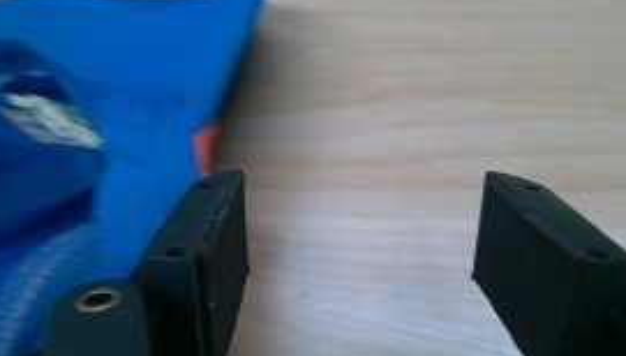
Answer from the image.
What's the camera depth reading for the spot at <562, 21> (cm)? 20.9 cm
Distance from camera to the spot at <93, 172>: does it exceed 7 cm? yes
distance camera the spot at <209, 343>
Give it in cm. 7.5 cm
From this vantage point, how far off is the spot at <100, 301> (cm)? 7.0 cm
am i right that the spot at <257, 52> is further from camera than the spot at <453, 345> yes
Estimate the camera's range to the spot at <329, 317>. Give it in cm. 14.7 cm
